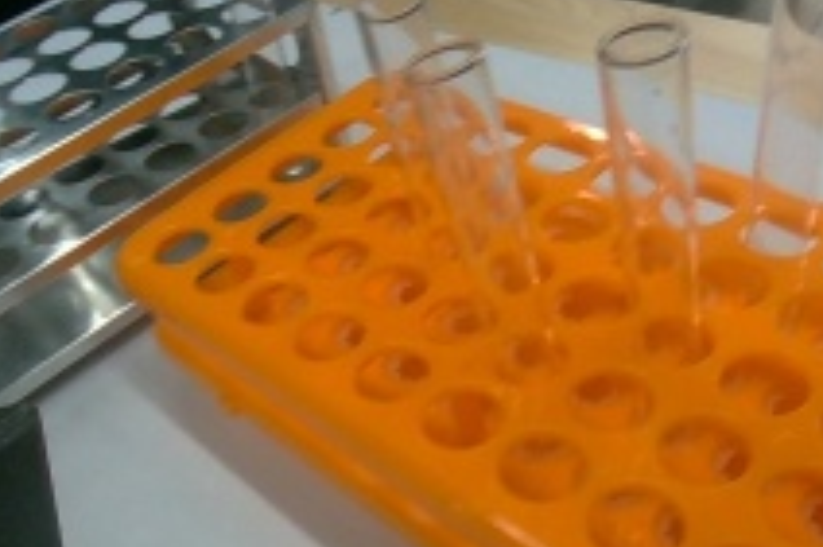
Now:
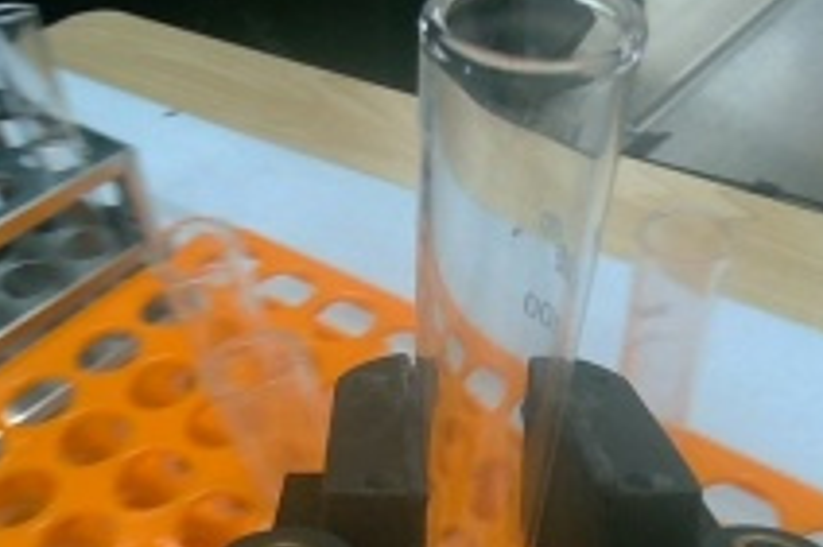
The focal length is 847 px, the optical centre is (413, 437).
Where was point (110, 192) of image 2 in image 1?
[292, 47]
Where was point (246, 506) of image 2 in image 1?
[417, 274]
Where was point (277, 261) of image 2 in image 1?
hidden
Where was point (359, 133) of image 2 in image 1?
[509, 23]
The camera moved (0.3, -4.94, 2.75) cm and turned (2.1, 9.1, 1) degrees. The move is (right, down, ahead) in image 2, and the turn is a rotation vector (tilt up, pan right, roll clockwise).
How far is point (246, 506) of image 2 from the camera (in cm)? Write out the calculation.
Same point in image 1: (417, 274)
Lens distortion: small
Without the rotation = (417, 274) rotated by (-2.1, -9.1, -1) degrees = (279, 305)
Shift in y = 305 - 506 = -201 px
Pixels from centre = 305 - 437 = -132 px
Depth = (focal length * move down - pixels from centre * move ahead) / shift = (847 * (-4.94) - (-132) * 2.75) / (-201) = (-4184.18 - (-363)) / (-201) = -3821.18 / (-201) = 19.0 cm
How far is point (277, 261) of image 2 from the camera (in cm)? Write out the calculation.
Same point in image 1: hidden, so can't triangulate
Estimated depth: about 24.8 cm
